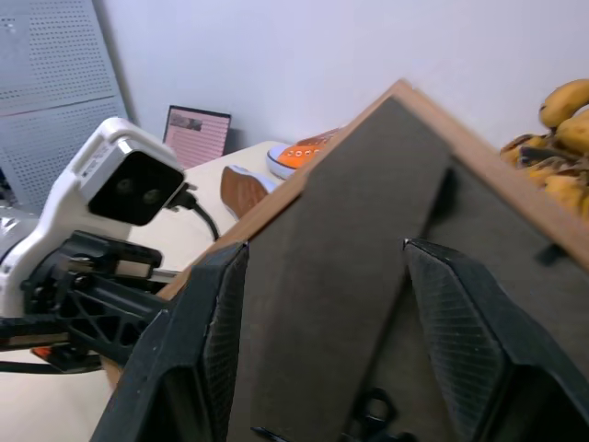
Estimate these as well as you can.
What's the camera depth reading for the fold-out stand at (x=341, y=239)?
5.3 inches
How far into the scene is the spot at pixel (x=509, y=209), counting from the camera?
4.9 inches
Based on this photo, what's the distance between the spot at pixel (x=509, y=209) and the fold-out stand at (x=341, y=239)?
2.3 inches
